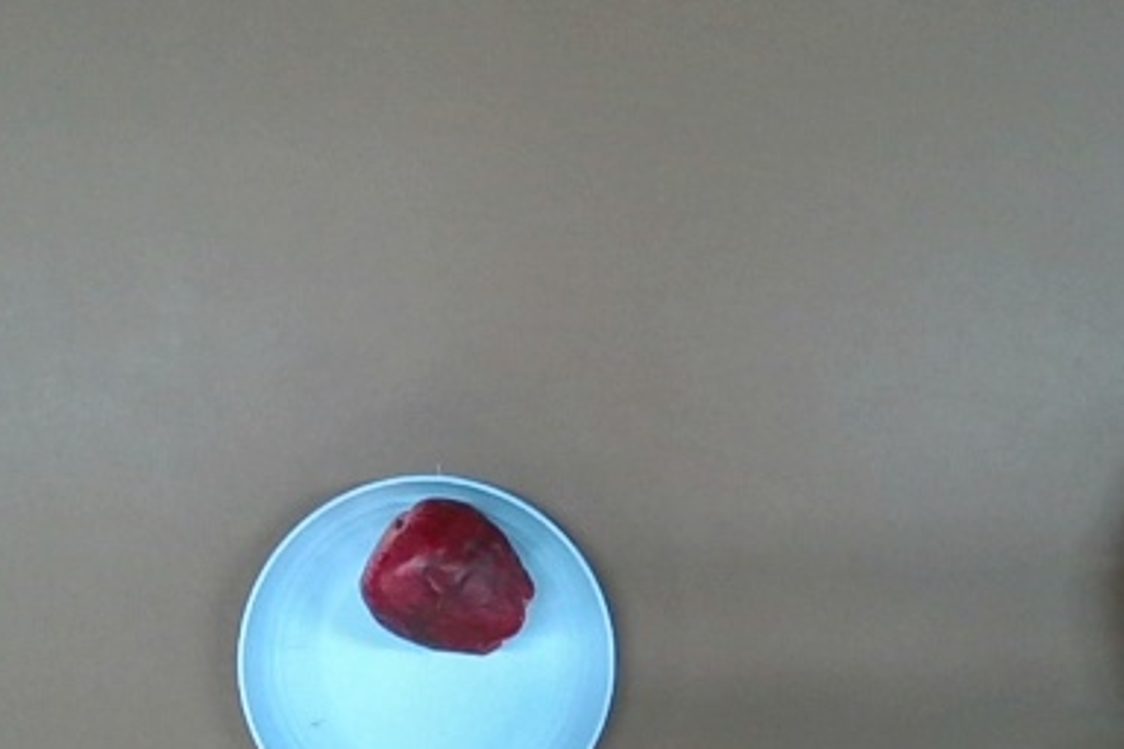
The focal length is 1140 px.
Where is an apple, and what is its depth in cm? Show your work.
Location: (450, 574)
Edges: (379, 543), (526, 616)
Span in pixels = √((526 - 379)² + (616 - 543)²) = 164 px
Actual span ≈ 8.3 cm
Depth = focal length × actual span / span in pixels = 1140 × 8.3 / 164 = 57.7 cm
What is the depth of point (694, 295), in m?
0.620
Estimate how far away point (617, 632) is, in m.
0.631
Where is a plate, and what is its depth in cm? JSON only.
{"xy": [421, 741], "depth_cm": 62.4}
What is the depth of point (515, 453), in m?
0.622
